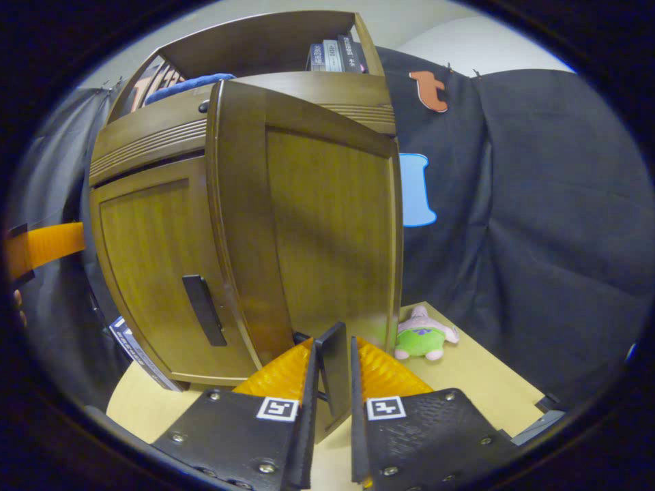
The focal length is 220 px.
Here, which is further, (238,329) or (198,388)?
(198,388)

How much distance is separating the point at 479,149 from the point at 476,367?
0.981 metres

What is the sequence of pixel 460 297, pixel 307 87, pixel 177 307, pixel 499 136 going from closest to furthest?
pixel 307 87 → pixel 177 307 → pixel 499 136 → pixel 460 297

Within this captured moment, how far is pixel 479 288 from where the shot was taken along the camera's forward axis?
0.946m

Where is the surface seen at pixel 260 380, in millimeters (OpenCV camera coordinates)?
(-34, 76, 86)

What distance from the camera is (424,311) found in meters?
0.687

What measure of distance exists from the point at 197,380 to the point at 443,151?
1.177 m

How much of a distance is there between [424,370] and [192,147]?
0.738m

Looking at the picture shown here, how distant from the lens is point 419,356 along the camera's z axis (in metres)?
0.520

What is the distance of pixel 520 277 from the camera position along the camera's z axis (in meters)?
0.700

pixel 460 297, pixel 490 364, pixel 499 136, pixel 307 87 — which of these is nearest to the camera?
pixel 307 87

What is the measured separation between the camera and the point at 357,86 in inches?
9.83

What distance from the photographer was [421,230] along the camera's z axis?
30.93 inches

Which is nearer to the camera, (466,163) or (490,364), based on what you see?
(490,364)

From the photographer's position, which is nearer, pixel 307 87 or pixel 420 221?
pixel 307 87

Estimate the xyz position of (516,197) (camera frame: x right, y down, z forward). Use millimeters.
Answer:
(816, -246, 663)

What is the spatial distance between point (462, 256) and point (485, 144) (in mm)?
622

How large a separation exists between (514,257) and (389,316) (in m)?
0.815

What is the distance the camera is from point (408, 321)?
1.994 feet

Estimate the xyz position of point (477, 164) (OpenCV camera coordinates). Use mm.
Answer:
(660, -420, 744)

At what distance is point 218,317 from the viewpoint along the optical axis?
12.24 inches

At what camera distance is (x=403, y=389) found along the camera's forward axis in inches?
2.97

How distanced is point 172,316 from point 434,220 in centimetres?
87.3
